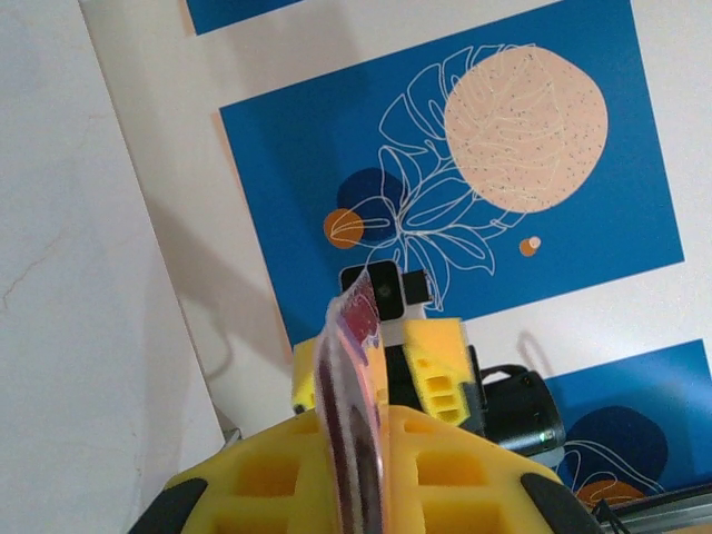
- Looking from the camera, how much further away is pixel (563, 114) than pixel (57, 86)?
A. 22 cm
B. 14 cm
- B
- Depth reading at pixel (104, 388)?
A. 44 cm
B. 71 cm
C. 28 cm
D. 113 cm
- A
- How far away from the viewer does pixel (587, 216) sit?
A. 65 cm
B. 37 cm
- A
- Pixel (245, 416) is less than 160 cm from camera, true?
A. No
B. Yes
- B
- distance from camera to pixel (510, 156)?
A. 65 cm
B. 126 cm
- A
- Is pixel (216, 396) out past 100 cm from the camera?
A. No
B. Yes
- A
